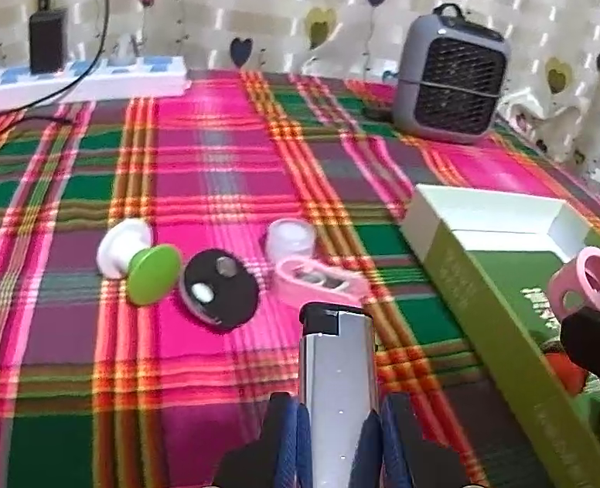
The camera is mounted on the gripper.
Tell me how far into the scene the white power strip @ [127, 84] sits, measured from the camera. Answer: About 17.7 in.
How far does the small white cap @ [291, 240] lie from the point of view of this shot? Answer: About 10.5 in.
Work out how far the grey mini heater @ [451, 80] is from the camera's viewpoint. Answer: About 17.5 in.
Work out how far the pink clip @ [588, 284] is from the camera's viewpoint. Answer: About 4.8 in.
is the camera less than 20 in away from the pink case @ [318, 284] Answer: Yes.
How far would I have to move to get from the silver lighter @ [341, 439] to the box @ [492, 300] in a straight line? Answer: About 5.7 in.
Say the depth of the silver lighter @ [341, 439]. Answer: About 4.3 in.
